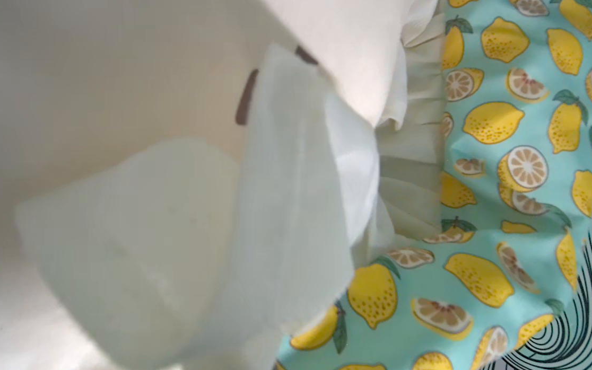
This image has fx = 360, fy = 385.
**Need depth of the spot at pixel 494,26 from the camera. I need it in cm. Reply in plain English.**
The camera is 20.6 cm from the spot at pixel 494,26.

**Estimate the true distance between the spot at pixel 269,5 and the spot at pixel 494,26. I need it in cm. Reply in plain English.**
Around 16.1 cm.

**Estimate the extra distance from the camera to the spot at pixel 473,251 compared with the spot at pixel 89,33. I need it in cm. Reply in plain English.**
I'd say 14.6 cm.

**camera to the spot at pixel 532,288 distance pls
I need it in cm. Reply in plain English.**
Looks like 21.2 cm.

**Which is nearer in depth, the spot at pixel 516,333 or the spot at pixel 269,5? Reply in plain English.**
The spot at pixel 269,5, by the look of it.

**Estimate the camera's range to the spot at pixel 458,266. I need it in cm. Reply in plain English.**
Looks like 21.0 cm.

